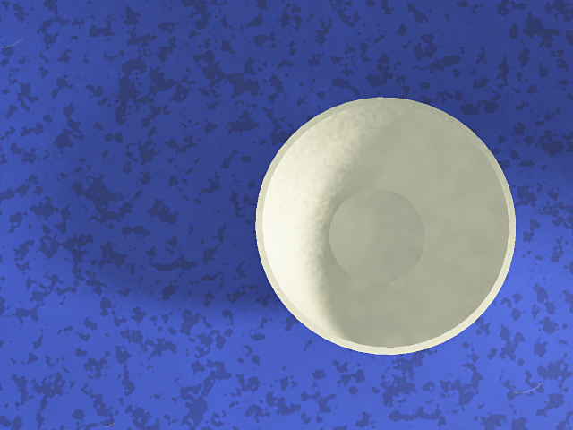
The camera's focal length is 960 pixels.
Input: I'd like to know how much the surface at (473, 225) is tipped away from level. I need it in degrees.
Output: 46°.
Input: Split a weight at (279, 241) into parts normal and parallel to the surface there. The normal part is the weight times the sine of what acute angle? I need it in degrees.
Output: 36°.
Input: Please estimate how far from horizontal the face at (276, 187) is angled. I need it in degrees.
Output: 69°.
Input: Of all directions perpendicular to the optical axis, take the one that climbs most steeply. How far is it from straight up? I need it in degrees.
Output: 81°.
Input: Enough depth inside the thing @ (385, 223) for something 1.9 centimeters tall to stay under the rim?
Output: Yes.
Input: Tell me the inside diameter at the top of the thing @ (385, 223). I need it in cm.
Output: 9.5 centimeters.
